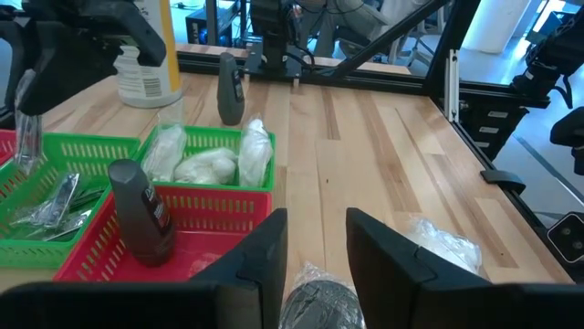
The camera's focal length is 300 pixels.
Edge to edge, how wide is the dark bottle at (147, 228) in mm? Leave out the unit.

38

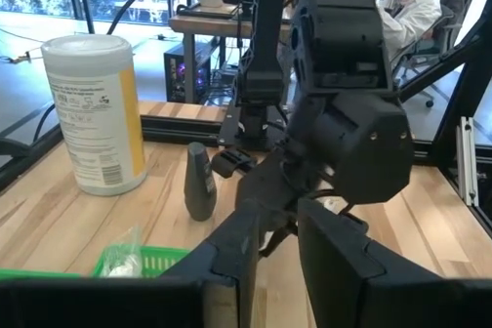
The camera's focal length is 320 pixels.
Edge to edge, how wide is the dark small bottle in mm? Leave out the unit.

38

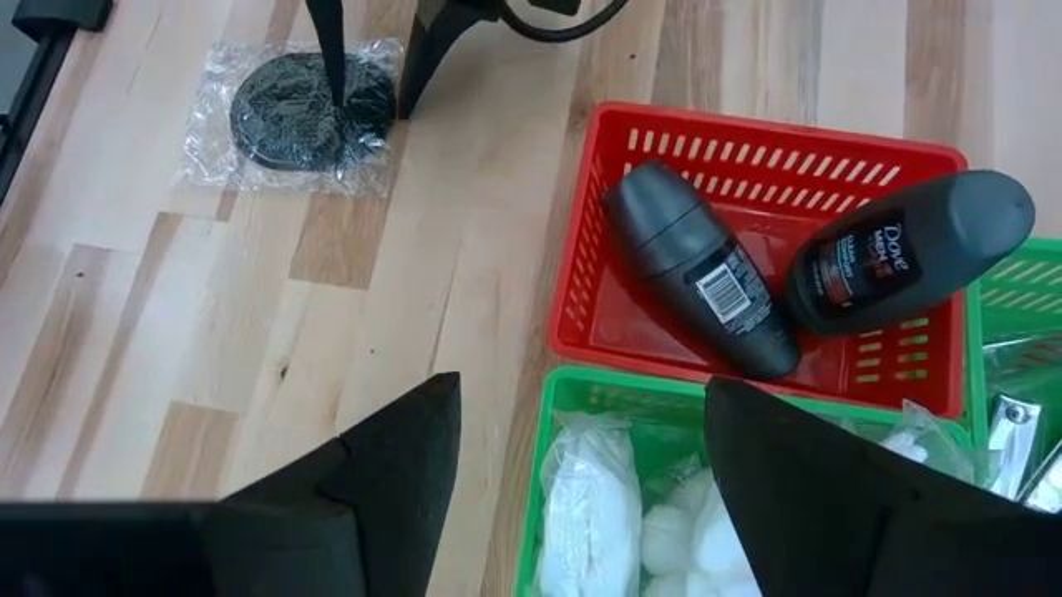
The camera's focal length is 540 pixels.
Edge to edge, how wide is the dark disc in mm? Leave out the unit.

95

